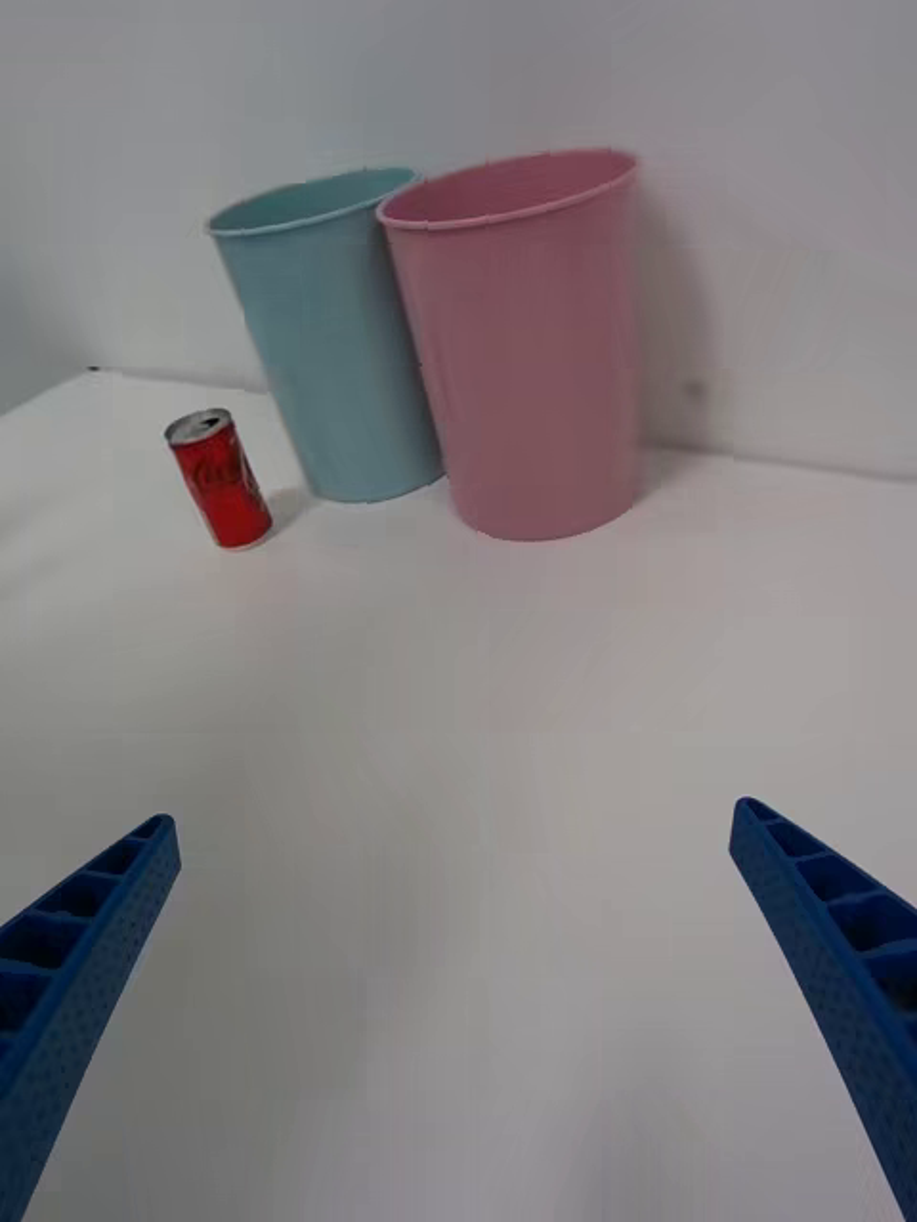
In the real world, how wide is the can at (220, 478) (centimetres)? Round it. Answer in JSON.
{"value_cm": 5}
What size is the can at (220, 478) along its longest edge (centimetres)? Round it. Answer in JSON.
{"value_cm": 11}
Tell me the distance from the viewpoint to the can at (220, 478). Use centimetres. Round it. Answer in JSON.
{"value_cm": 57}
